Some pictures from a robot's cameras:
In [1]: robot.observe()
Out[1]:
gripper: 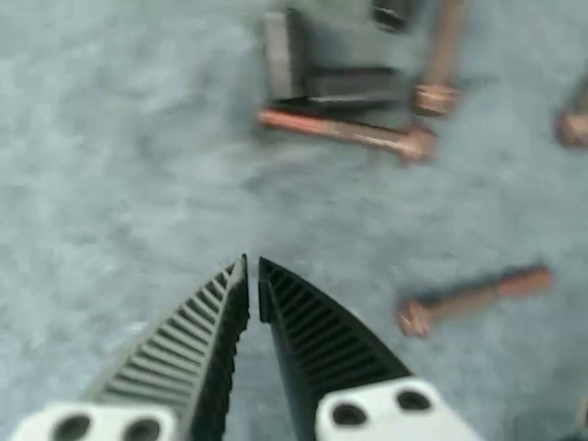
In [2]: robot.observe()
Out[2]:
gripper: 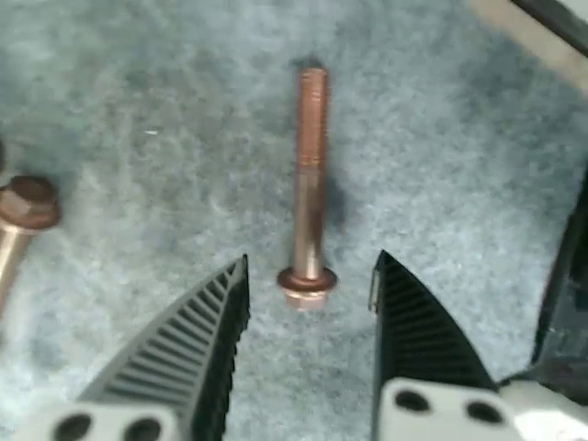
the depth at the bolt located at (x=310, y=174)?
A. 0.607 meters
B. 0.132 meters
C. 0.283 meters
B
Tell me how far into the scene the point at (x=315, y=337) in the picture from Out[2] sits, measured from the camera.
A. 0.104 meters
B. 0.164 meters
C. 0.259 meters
B
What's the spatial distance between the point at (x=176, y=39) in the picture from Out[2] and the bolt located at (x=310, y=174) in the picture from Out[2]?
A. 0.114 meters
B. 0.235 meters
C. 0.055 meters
C
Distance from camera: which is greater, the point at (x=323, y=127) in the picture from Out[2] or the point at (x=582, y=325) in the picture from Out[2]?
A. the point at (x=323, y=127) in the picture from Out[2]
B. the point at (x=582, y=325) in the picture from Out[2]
B
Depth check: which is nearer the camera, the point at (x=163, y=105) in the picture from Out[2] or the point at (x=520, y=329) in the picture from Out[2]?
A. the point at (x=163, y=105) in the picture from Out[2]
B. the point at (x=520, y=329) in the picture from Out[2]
A
